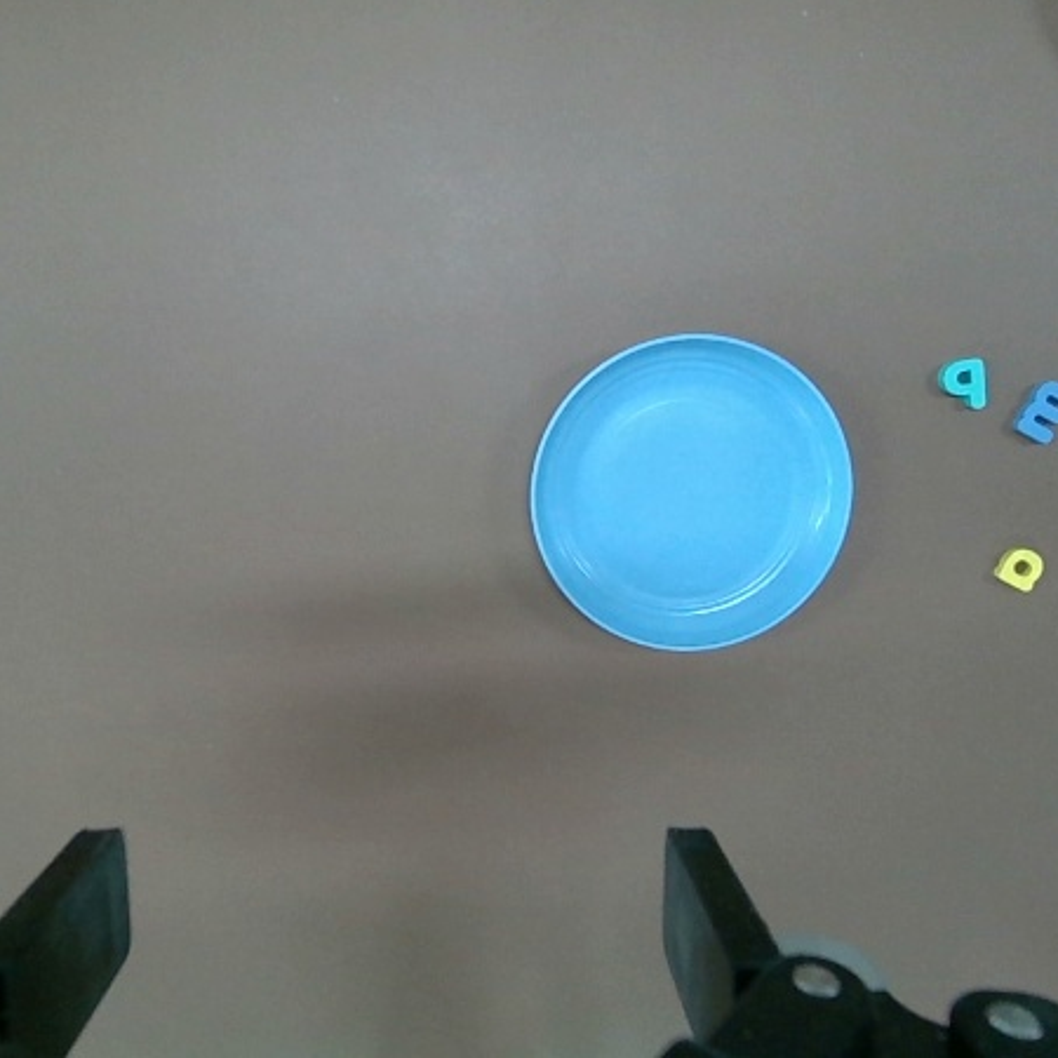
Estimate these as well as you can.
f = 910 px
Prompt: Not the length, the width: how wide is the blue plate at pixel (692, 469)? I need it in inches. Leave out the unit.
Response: 7.7

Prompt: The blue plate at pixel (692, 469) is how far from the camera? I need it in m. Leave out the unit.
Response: 0.574

